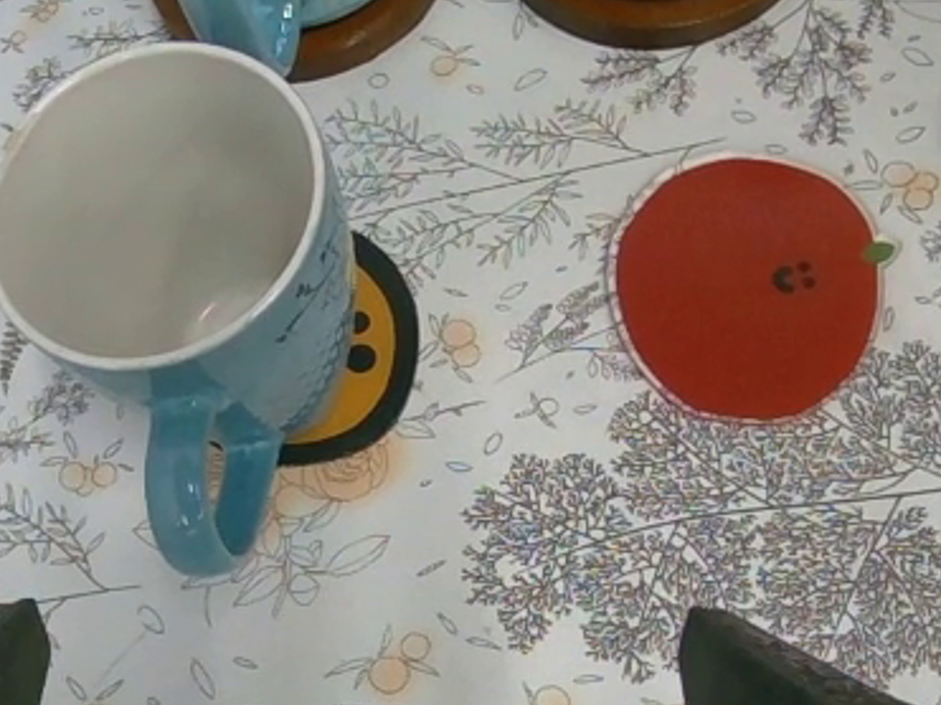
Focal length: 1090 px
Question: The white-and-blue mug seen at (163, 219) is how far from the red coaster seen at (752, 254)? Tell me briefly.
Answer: 176mm

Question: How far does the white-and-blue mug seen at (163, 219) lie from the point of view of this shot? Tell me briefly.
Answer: Approximately 306mm.

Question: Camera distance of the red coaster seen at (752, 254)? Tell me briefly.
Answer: About 331mm from the camera.

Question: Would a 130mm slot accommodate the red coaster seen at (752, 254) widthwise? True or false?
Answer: True

